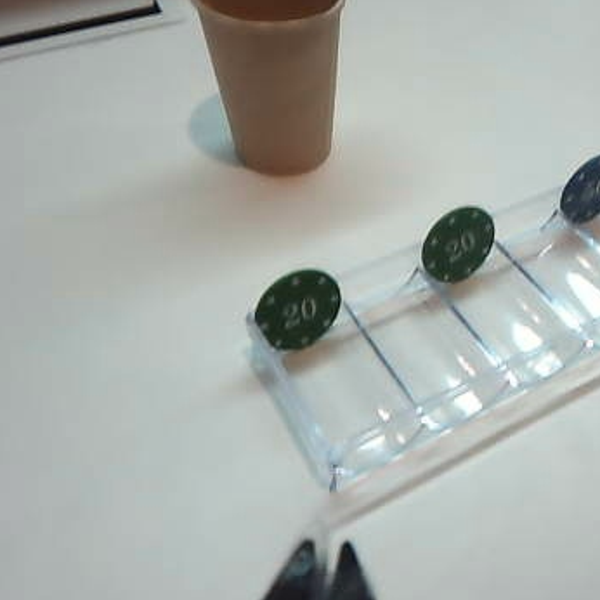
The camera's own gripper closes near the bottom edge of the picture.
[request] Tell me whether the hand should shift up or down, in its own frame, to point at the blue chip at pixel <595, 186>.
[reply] Down.
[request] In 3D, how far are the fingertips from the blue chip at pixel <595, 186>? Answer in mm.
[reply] 323mm.
